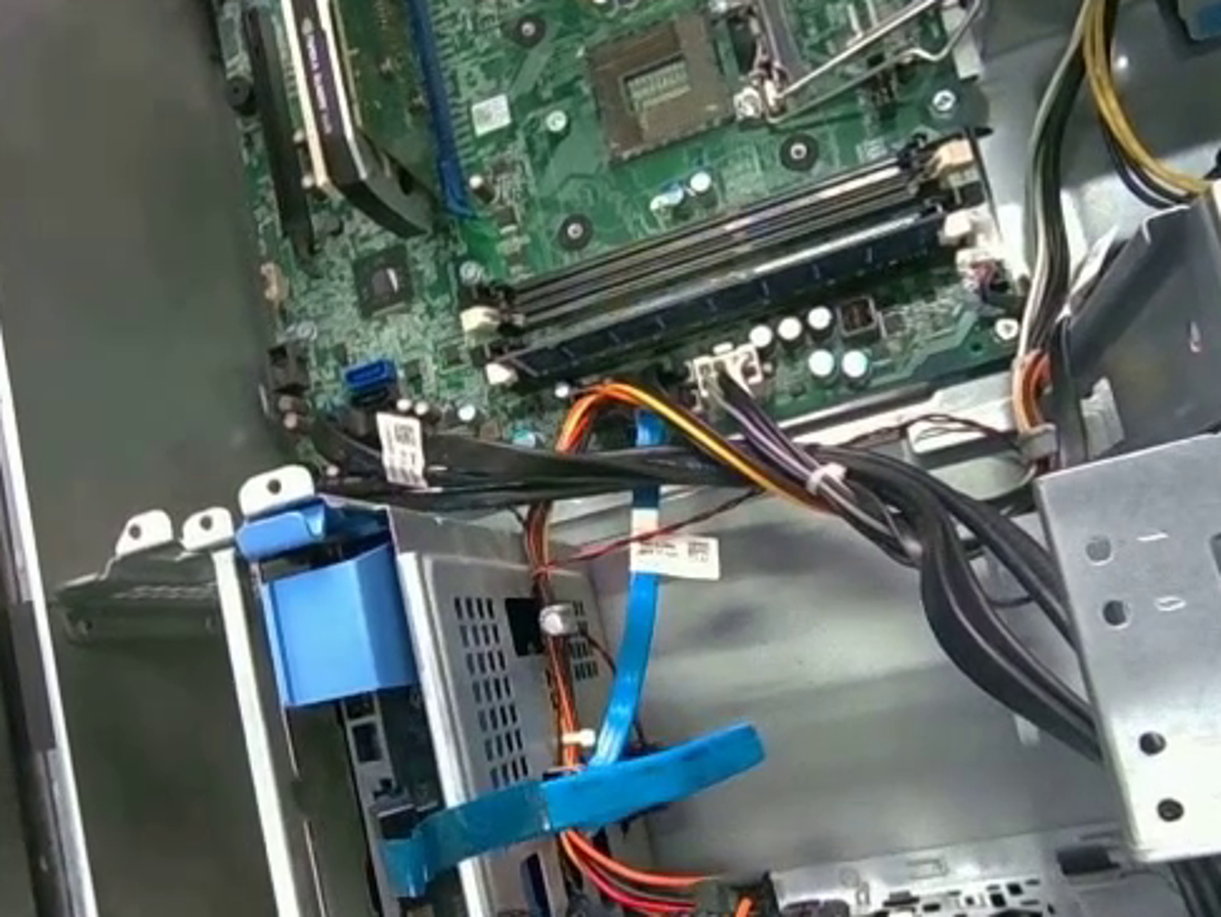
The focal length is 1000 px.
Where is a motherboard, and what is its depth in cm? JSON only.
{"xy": [538, 177], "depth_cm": 34.0}
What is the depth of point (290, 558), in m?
0.207
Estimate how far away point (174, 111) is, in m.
0.343
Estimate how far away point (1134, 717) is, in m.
0.150
